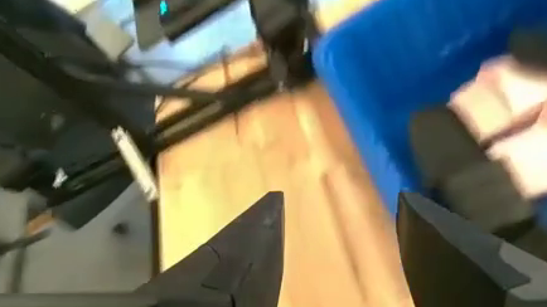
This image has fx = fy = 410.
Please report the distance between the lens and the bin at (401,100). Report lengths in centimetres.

64.1 centimetres

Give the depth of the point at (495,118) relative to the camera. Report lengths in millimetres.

533 millimetres

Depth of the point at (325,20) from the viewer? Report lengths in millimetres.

852 millimetres

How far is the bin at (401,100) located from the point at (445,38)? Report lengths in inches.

4.6 inches

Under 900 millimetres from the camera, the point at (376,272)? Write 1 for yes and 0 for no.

1

